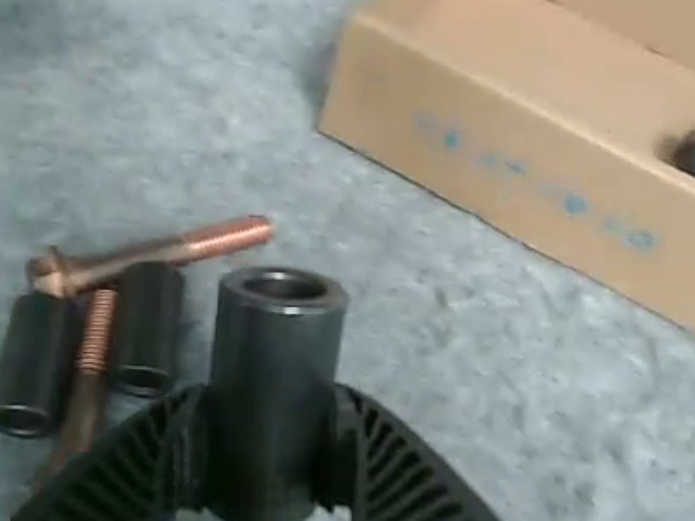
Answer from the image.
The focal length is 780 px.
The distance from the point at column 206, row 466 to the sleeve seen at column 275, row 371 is 2.0 centimeters.
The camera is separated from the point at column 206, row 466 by 11.6 centimeters.
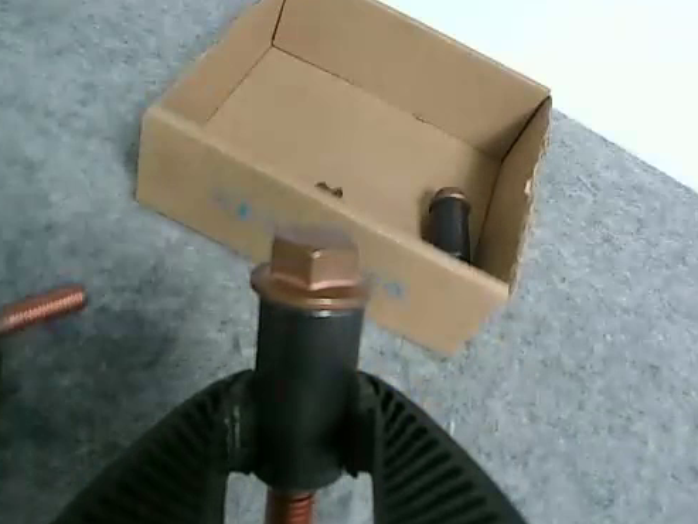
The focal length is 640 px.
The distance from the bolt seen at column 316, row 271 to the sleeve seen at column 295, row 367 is 1.7 centimeters.
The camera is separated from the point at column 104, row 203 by 26.3 centimeters.
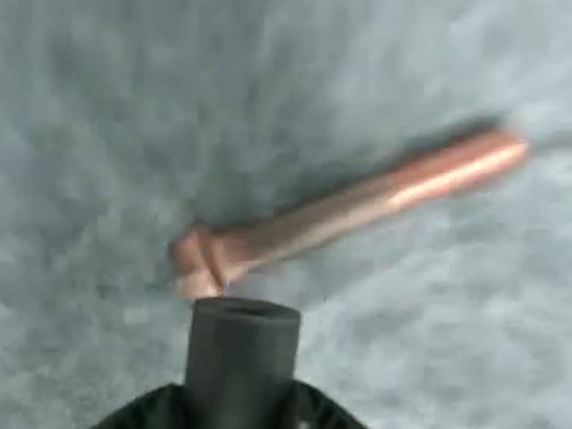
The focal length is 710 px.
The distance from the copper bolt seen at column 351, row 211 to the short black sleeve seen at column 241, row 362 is 4.2 centimeters.
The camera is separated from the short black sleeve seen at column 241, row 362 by 11.6 centimeters.
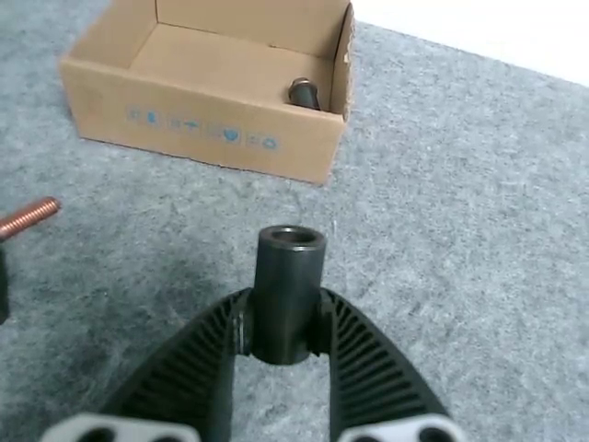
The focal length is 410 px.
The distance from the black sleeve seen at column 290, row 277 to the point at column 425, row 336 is 12.5 centimeters.
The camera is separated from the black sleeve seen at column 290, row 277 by 10.8 centimeters.
